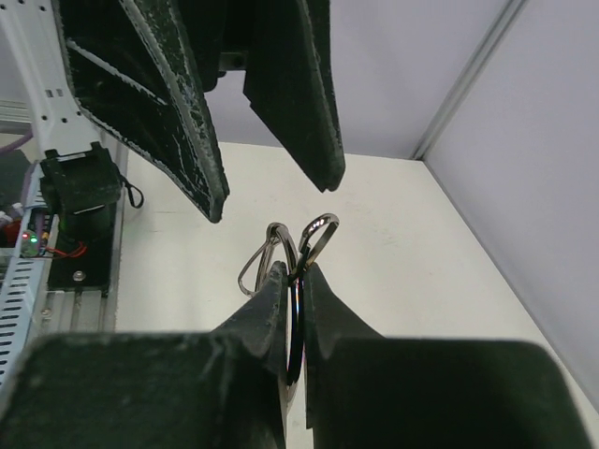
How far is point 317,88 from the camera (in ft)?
0.418

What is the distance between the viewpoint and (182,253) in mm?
546

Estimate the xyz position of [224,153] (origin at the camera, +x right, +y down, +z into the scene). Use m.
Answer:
(-0.155, -0.148, 0.736)

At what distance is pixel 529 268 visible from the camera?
2.345 ft

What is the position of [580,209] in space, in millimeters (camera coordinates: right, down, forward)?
(490, -32, 631)

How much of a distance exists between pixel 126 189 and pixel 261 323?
1.946ft

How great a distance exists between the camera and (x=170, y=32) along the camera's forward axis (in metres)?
0.099

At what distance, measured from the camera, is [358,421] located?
0.102ft

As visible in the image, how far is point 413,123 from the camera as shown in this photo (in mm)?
927

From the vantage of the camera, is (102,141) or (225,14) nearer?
(225,14)

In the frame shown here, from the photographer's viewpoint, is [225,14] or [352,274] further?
[352,274]

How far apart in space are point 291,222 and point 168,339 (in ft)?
2.058

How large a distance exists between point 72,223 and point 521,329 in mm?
744

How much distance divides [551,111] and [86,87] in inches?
31.26

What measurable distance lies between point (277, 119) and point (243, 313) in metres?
0.090

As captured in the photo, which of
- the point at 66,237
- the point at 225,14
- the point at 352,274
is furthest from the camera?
the point at 352,274

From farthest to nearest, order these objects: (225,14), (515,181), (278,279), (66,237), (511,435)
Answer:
(515,181) > (66,237) > (225,14) > (278,279) > (511,435)

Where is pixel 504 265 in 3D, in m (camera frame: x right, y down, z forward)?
(0.428, 0.080, 0.762)

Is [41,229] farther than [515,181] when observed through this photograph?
No

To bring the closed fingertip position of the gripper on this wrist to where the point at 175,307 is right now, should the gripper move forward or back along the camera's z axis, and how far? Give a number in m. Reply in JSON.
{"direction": "forward", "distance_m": 0.337}

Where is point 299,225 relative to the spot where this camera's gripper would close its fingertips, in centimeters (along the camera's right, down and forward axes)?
(-0.2, -2.0, 51.2)

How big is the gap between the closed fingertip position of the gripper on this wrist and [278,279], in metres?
0.030

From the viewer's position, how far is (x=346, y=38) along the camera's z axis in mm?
721

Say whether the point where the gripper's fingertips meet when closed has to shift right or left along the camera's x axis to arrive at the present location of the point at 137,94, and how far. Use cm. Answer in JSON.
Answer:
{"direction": "left", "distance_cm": 5.5}

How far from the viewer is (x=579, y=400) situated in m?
0.584

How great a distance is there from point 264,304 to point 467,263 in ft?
2.377

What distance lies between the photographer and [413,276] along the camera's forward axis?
66.0 centimetres
